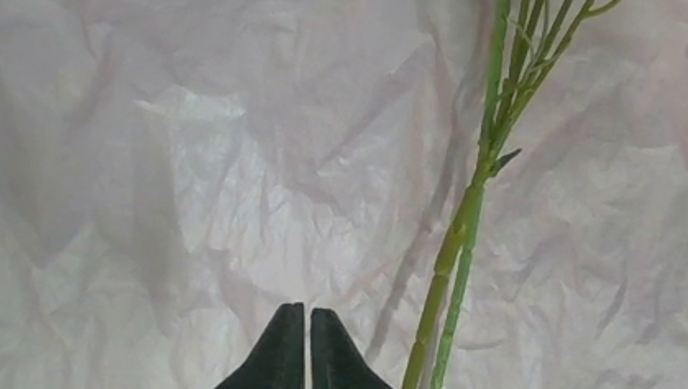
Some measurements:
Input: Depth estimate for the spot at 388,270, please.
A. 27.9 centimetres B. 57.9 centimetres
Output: A. 27.9 centimetres
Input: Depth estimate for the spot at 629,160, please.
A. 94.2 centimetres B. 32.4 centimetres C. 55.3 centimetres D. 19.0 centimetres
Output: B. 32.4 centimetres
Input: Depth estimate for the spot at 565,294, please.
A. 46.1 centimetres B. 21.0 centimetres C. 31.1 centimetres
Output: C. 31.1 centimetres
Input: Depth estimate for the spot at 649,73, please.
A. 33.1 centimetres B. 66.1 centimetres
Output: A. 33.1 centimetres
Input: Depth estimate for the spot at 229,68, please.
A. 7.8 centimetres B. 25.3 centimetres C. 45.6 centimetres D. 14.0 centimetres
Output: B. 25.3 centimetres
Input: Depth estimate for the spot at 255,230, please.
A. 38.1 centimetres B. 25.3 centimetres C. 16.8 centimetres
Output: B. 25.3 centimetres
